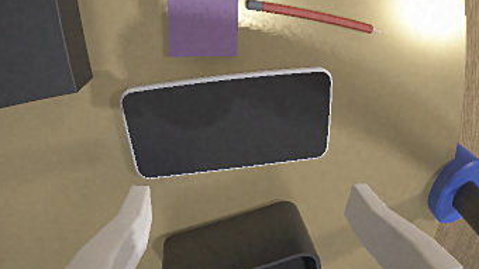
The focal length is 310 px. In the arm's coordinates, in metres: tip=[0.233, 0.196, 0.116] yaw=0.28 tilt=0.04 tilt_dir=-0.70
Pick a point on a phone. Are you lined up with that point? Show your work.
Phone: at (228, 121)
Going straight down, the gripper lands at: (229, 116)
Offset right in the picture ≈ 0.000 m
Offset up in the picture ≈ -0.004 m
Picture right, in the arm's axes = (cos(yaw), sin(yaw)) = (cos(0.28), sin(0.28)) = (0.961, 0.276)
Picture up, in the arm's axes = (-sin(yaw), cos(yaw)) = (-0.276, 0.961)
Move = offset right × picture right + offset up × picture up = 0.000 × (0.961, 0.276) + (-0.004) × (-0.276, 0.961) = (0.001, -0.004) m
Goal = tip + move = (0.233, 0.196) + (0.001, -0.004) = (0.234, 0.192) m
Distance to move = √(0.001² + (-0.004)²) = 0.004 m
Lined up (within 0.02 m)? 0.004 < 0.02, so yes
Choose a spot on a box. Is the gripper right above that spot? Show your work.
Box: at (0, 27)
Going straight down, the gripper lands at: (229, 116)
Offset right in the picture ≈ -0.151 m
Offset up in the picture ≈ 0.078 m
Picture right, in the arm's axes = (cos(yaw), sin(yaw)) = (cos(0.28), sin(0.28)) = (0.961, 0.276)
Picture up, in the arm's axes = (-sin(yaw), cos(yaw)) = (-0.276, 0.961)
Move = offset right × picture right + offset up × picture up = -0.151 × (0.961, 0.276) + 0.078 × (-0.276, 0.961) = (-0.167, 0.033) m
Goal = tip + move = (0.233, 0.196) + (-0.167, 0.033) = (0.066, 0.229) m
Distance to move = √((-0.167)² + 0.033²) = 0.170 m
Lined up (within 0.02 m)? 0.170 ≥ 0.02, so no
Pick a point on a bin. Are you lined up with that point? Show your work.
Bin: at (235, 257)
Going straight down, the gripper lands at: (229, 116)
Offset right in the picture ≈ 0.008 m
Offset up in the picture ≈ -0.105 m
Picture right, in the arm's axes = (cos(yaw), sin(yaw)) = (cos(0.28), sin(0.28)) = (0.961, 0.276)
Picture up, in the arm's axes = (-sin(yaw), cos(yaw)) = (-0.276, 0.961)
Move = offset right × picture right + offset up × picture up = 0.008 × (0.961, 0.276) + (-0.105) × (-0.276, 0.961) = (0.037, -0.099) m
Goal = tip + move = (0.233, 0.196) + (0.037, -0.099) = (0.270, 0.097) m
Distance to move = √(0.037² + (-0.099)²) = 0.106 m
Lined up (within 0.02 m)? 0.106 ≥ 0.02, so no
